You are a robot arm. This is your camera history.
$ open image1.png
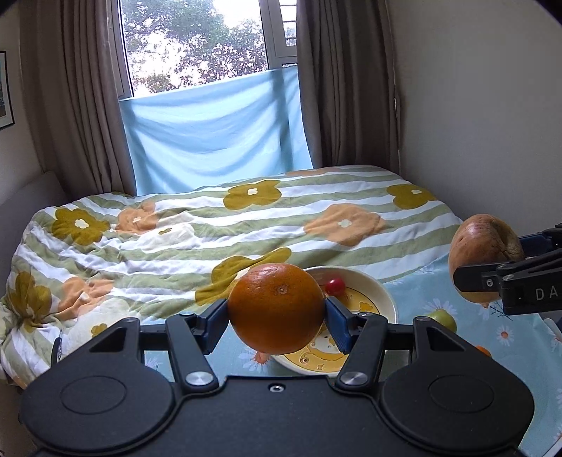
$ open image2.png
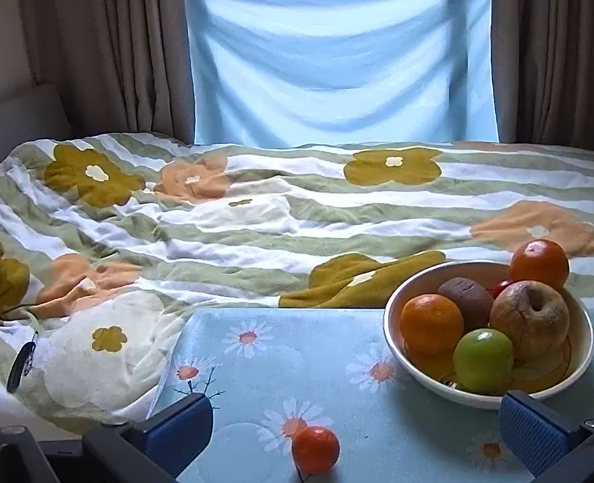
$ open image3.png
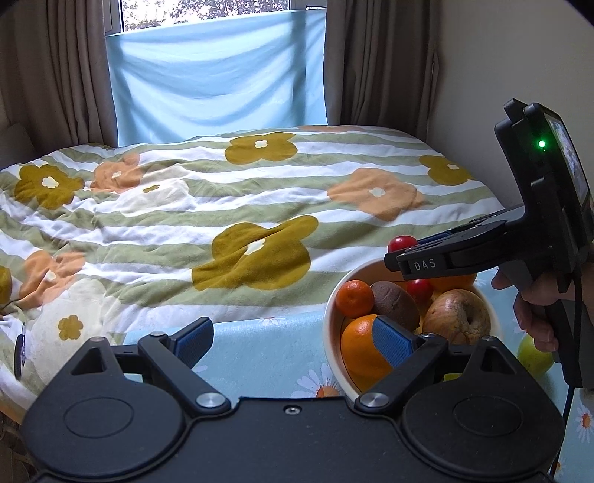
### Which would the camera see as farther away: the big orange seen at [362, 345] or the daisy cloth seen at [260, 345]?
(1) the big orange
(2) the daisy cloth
(2) the daisy cloth

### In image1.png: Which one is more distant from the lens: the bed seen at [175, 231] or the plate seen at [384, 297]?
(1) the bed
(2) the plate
(1) the bed

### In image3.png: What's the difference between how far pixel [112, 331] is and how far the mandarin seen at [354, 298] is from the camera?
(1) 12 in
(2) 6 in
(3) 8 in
(3) 8 in

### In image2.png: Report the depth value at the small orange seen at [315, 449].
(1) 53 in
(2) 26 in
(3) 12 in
(3) 12 in

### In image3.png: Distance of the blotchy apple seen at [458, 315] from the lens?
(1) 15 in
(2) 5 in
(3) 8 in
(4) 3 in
(3) 8 in

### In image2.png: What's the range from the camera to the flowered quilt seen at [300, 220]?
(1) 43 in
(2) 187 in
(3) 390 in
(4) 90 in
(1) 43 in

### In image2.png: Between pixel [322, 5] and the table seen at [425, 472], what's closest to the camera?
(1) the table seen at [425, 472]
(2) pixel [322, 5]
(1) the table seen at [425, 472]

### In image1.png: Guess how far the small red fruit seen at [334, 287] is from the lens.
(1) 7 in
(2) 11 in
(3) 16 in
(3) 16 in

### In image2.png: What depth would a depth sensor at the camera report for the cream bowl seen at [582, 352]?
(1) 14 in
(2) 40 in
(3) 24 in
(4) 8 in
(1) 14 in

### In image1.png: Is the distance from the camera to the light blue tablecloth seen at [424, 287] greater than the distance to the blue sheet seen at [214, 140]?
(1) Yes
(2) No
(2) No

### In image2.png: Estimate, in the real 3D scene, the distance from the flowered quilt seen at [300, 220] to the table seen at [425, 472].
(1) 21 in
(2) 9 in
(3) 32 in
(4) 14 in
(3) 32 in

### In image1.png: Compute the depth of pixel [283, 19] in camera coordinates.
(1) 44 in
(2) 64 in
(1) 44 in

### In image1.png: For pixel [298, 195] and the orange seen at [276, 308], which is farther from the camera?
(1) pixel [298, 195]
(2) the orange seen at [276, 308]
(1) pixel [298, 195]

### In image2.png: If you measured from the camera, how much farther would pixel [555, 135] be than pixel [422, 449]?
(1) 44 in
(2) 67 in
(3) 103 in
(1) 44 in

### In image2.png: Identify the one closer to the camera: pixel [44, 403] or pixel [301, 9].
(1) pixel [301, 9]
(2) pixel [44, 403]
(2) pixel [44, 403]

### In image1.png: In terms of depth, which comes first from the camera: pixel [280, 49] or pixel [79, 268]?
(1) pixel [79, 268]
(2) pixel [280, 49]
(1) pixel [79, 268]

